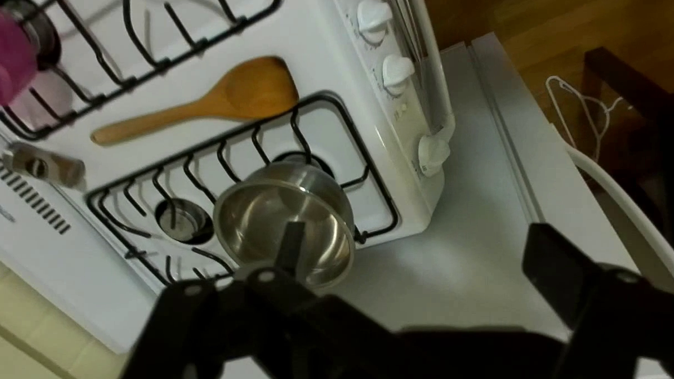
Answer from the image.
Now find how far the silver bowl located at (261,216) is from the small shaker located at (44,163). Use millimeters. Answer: 326 millimetres
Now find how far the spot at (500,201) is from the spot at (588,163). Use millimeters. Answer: 135 millimetres
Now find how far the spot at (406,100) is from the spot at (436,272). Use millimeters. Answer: 251 millimetres
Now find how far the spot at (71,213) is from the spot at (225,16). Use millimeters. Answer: 425 millimetres
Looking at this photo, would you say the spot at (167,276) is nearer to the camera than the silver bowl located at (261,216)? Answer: No
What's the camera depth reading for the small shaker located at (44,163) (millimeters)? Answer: 582 millimetres
